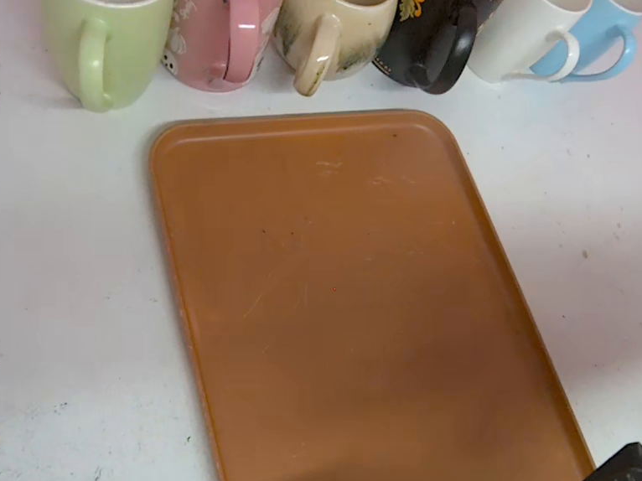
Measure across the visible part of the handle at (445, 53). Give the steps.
Actual span ≈ 7.4 cm
Edge pixels: (423, 88), (475, 8)
Apparent span = √((475 − 423)² + (88 − 8)²) = 95 px
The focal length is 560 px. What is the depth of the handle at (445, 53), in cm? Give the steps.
Depth = focal length × actual span ÷ apparent span = 560 × 7.4 ÷ 95 = 43.6 cm
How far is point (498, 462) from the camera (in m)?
0.400
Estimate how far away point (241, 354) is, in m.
0.367
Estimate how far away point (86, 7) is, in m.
0.316
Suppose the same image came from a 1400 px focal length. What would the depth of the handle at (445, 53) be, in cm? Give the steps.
Depth = focal length × actual span ÷ apparent span = 1400 × 7.4 ÷ 95 = 109.1 cm
